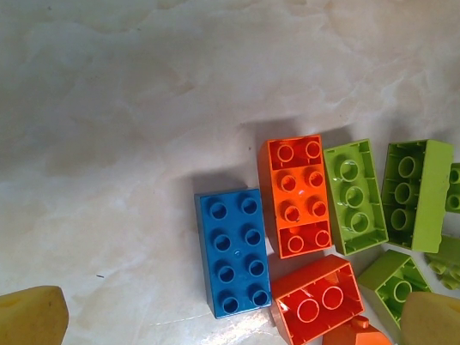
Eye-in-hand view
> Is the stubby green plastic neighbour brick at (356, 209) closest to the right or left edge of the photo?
right
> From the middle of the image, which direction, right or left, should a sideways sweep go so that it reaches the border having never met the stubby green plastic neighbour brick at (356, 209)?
left
